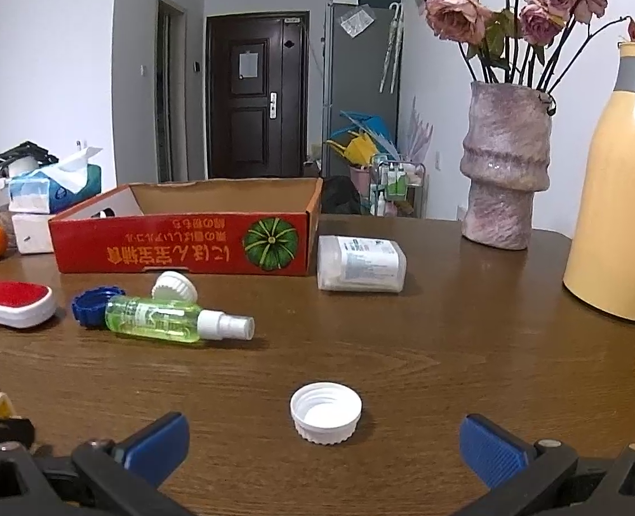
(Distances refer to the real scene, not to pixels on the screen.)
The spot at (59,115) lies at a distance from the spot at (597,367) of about 322.3 centimetres.
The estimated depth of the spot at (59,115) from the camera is 245.6 centimetres.
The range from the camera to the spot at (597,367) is 28.6 centimetres.
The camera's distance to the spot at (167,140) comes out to 369.7 centimetres.
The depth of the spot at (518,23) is 43.2 centimetres.
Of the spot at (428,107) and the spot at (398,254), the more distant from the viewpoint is the spot at (428,107).
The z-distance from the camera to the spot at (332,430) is 21.1 centimetres.
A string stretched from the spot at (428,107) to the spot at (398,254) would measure 192.4 centimetres.
